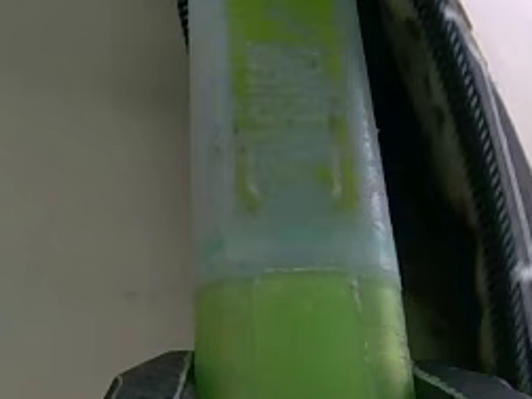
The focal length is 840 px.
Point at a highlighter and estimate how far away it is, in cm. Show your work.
Pixel: (300, 229)
Edge pixels: (194, 232), (388, 222)
Span in pixels = √((388 − 194)² + (232 − 222)²) = 194 px
Physical span ≈ 2.4 cm
Distance from the camera = focal length × physical span / span in pixels = 840 × 2.4 / 194 = 10.4 cm
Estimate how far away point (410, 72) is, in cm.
13.2
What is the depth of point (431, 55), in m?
0.126
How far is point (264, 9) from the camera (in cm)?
11.6
